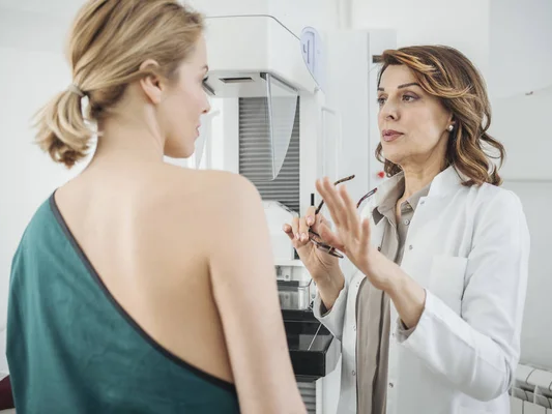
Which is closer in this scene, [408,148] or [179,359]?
[179,359]

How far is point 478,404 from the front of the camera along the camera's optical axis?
1145 millimetres

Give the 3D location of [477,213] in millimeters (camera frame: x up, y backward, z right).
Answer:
(-15, -1169, 454)

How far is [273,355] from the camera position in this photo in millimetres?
665

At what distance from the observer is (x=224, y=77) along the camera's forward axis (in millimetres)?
1499

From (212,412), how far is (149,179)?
0.31m

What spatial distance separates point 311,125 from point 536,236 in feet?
3.41

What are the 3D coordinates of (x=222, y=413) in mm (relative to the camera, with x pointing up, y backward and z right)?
(-263, -667, -68)

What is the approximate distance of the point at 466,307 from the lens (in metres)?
1.11

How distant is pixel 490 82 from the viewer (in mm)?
2109

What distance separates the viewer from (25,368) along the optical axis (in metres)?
0.78

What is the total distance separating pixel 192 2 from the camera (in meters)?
1.52

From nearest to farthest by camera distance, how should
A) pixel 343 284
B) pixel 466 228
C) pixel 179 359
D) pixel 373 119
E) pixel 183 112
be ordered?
1. pixel 179 359
2. pixel 183 112
3. pixel 466 228
4. pixel 343 284
5. pixel 373 119

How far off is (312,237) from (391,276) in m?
0.30

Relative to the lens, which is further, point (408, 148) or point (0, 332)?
point (0, 332)

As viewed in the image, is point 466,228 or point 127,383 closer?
point 127,383

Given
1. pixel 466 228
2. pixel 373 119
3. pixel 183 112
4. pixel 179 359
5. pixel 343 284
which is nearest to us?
pixel 179 359

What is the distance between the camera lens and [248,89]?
1.60m

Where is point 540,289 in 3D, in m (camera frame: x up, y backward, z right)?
(-0.32, -2.04, 1.04)

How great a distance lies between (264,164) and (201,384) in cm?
120

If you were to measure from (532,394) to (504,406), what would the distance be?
34.7 inches

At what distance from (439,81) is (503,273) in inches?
19.2

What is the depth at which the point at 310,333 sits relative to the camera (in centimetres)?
168
